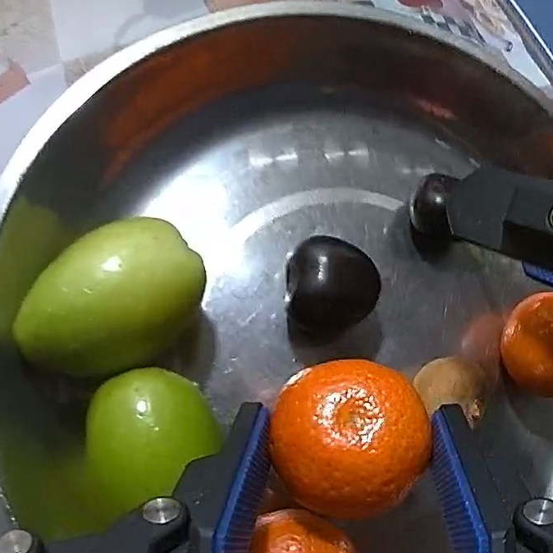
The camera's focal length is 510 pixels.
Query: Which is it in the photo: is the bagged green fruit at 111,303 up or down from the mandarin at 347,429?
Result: up
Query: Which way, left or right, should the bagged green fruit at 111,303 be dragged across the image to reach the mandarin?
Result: right
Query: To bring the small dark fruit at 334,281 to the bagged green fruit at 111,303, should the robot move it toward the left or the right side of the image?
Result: left
